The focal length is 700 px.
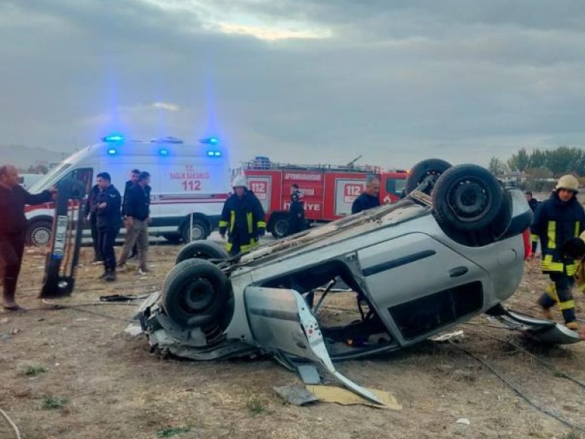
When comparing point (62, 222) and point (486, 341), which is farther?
point (62, 222)

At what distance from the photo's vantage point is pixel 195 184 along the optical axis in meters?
16.2

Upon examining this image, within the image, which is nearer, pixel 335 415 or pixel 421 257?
pixel 335 415

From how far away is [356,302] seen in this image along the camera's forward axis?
8.70 m

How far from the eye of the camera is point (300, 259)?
18.9 ft

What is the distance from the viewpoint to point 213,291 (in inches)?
225

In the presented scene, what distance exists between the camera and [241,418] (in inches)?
177

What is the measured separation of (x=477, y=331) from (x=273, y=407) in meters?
3.33

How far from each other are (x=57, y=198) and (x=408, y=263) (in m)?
4.51

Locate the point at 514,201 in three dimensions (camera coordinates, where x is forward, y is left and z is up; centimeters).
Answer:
(602, -194, 15)

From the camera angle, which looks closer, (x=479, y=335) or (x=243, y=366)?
(x=243, y=366)

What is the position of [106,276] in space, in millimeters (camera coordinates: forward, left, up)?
(10561, 2783, -854)

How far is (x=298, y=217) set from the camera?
13.8m

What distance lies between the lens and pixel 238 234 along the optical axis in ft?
29.5

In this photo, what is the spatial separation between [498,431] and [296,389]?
140 centimetres

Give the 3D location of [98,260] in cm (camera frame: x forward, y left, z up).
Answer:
(1274, 349, -74)

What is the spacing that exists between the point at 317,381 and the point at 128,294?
464cm

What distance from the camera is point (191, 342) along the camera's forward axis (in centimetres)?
581

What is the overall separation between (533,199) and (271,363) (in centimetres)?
1106

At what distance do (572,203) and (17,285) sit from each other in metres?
7.45

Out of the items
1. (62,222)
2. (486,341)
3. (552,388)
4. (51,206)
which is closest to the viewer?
(552,388)

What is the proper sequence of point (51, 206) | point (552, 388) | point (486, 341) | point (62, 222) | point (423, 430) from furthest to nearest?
point (51, 206) → point (62, 222) → point (486, 341) → point (552, 388) → point (423, 430)

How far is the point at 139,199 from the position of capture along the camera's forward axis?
11.2 m
